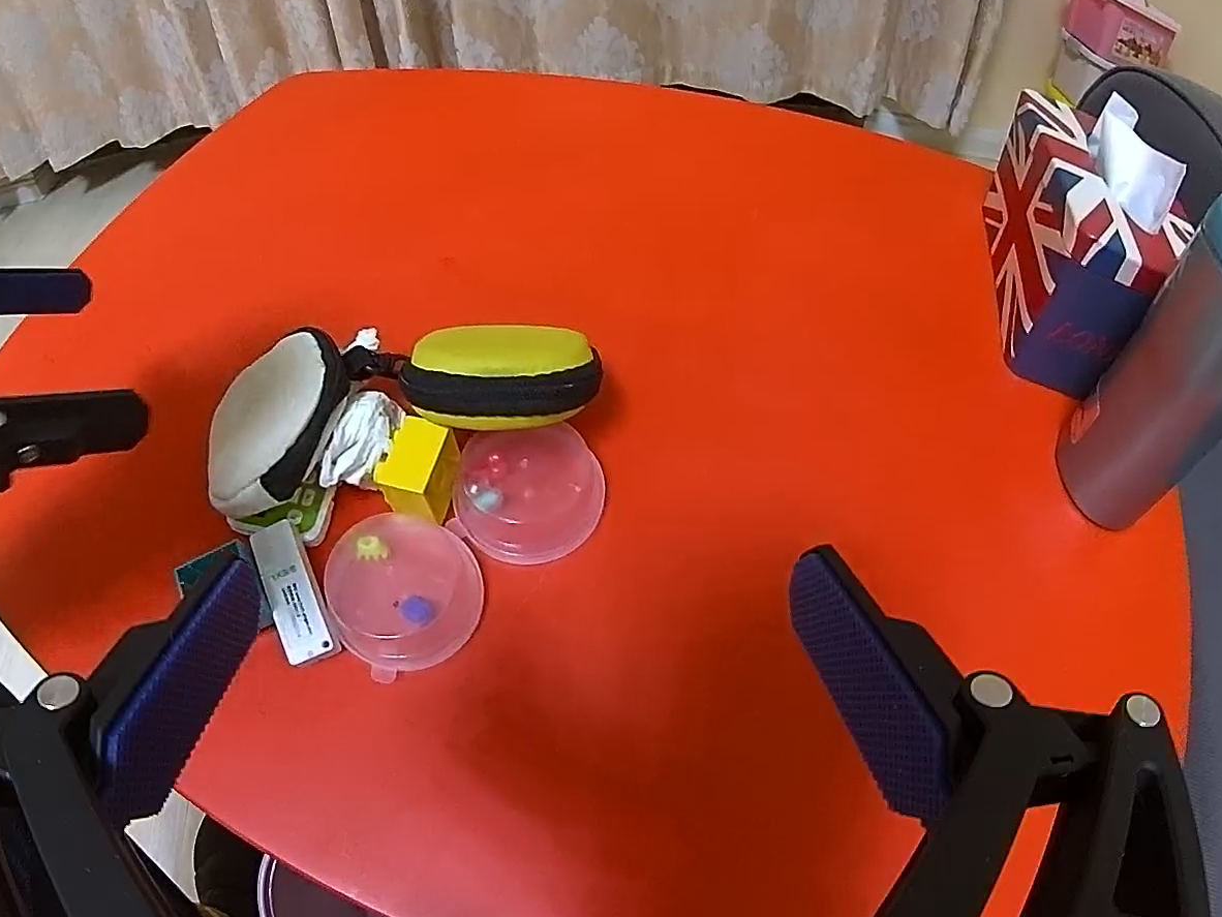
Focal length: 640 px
Hooking the white tissue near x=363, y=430 and towing it rightward across the picture would take it which way, toward the centre or away from the centre?
Toward the centre
Would you need to add to the yellow block near x=415, y=477's x-coordinate to reach the centre's x?
Yes
